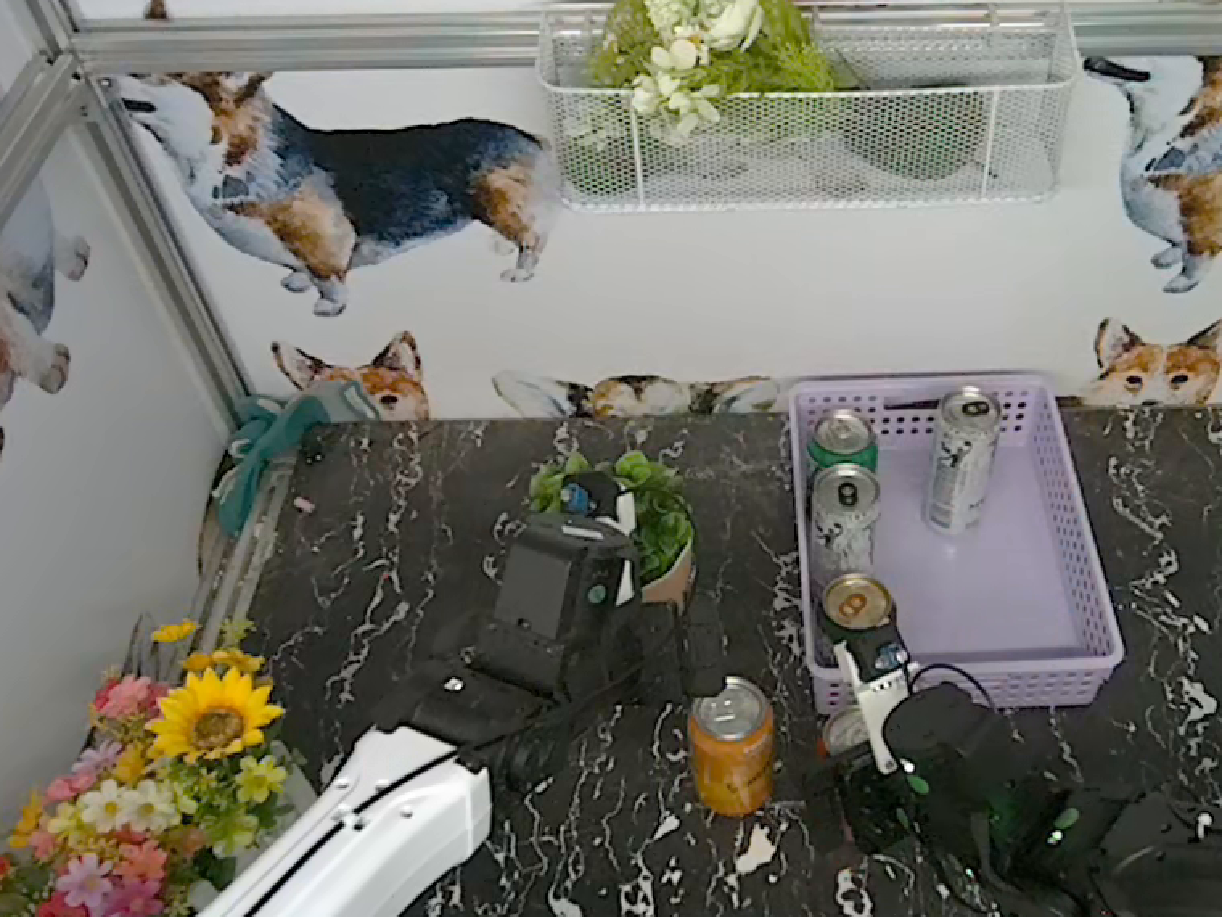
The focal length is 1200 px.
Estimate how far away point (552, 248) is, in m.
1.124
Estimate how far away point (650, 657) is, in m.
0.751
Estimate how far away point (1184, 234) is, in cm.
112.6
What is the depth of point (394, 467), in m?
1.210
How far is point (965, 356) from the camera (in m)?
1.233
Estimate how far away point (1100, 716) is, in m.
1.017
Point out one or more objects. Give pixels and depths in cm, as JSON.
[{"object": "green soda can", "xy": [841, 435], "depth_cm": 107.4}]
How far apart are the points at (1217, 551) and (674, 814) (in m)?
0.568
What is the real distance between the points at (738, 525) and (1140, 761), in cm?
42.4
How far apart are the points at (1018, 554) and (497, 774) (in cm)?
70.1
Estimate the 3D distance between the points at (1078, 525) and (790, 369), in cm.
34.7
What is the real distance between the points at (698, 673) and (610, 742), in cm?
27.3
